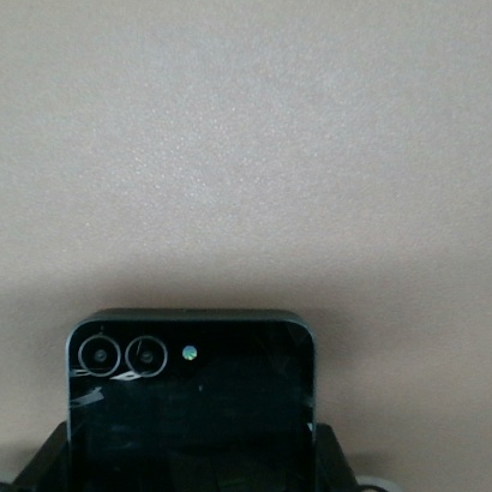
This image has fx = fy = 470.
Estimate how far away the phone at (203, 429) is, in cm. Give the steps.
Actual size ≈ 7.2 cm
Endpoints: (69, 429), (313, 429)
Size in pixels = 313 - 69 = 244 px
Depth = focal length · actual size / size in pixels = 470 · 7.2 / 244 = 13.9 cm
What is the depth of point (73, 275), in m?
0.144
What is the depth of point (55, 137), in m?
0.141
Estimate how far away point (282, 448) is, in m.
0.138
